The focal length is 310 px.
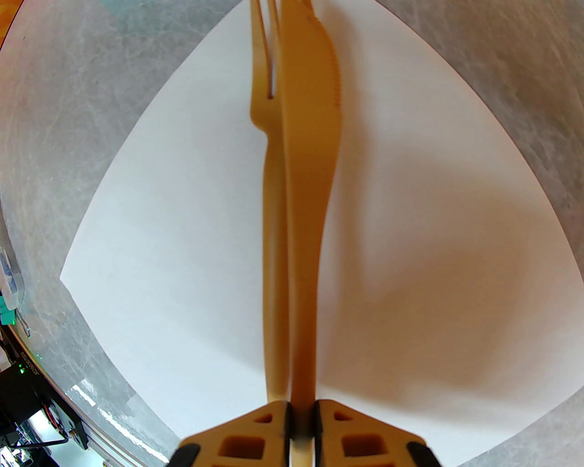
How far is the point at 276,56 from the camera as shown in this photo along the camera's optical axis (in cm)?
7.6

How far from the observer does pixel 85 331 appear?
0.147 metres

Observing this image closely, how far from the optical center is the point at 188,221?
0.105m

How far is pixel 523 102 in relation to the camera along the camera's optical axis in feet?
0.210

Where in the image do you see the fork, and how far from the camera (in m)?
[263, 105], 0.085 m

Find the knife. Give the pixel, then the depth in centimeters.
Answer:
(310, 159), 7.1 centimeters

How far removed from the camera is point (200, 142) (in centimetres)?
9.7

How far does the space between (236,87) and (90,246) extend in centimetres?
10.5

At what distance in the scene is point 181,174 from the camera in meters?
0.102

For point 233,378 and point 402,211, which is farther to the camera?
point 233,378

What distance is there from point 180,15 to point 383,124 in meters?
0.095

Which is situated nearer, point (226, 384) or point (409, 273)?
point (409, 273)

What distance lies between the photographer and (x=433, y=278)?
0.280ft

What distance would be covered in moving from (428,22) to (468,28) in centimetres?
1.4

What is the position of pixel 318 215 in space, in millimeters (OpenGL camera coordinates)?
(6, 9, -74)

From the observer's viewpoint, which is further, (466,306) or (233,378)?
(233,378)

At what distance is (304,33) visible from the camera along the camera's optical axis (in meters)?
0.064

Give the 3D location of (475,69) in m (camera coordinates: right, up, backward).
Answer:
(0.054, 0.055, -0.067)

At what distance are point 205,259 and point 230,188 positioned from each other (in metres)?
0.027
